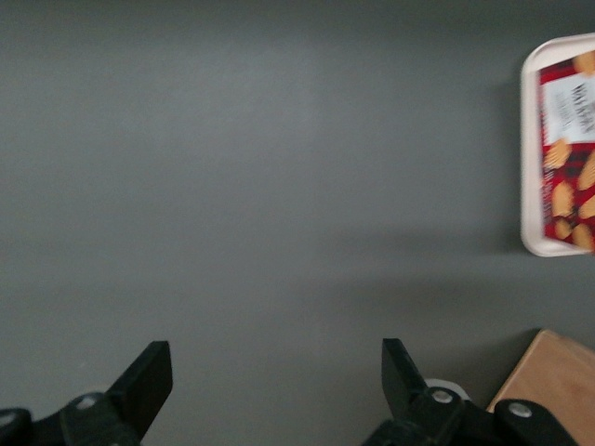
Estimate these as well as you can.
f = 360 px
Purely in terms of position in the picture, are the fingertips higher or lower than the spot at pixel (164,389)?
higher
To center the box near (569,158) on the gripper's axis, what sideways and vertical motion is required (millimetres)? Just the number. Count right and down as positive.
[336, -90]
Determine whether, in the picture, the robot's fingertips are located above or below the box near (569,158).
below
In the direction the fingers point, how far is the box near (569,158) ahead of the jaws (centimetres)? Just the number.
28.2
